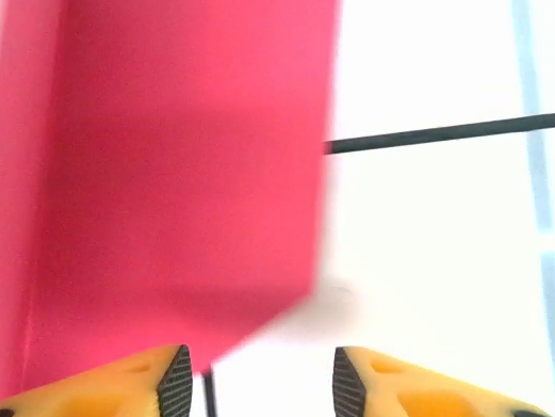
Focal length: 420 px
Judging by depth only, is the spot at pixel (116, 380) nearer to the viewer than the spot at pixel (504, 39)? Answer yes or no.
yes
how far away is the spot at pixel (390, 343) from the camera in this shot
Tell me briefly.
About 12.3 centimetres from the camera.
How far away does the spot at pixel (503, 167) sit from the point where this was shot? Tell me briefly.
11.9 centimetres, roughly.
